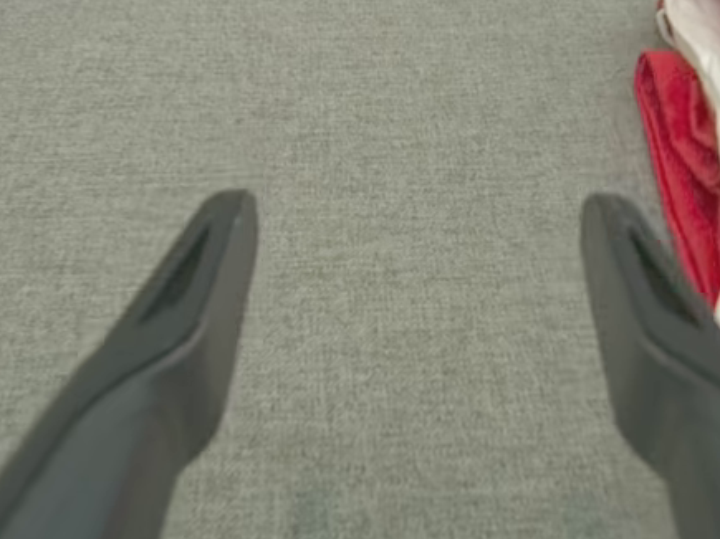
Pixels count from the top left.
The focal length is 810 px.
[request] Pick the nearer of the spot at pixel x=267, y=531 and the spot at pixel x=240, y=0.
[reply] The spot at pixel x=267, y=531
[request] Pick the nearer of the spot at pixel x=384, y=144 and the spot at pixel x=176, y=10.
[reply] The spot at pixel x=384, y=144
[request] Pick the nearer of the spot at pixel x=340, y=470 and the spot at pixel x=115, y=95.
[reply] The spot at pixel x=340, y=470
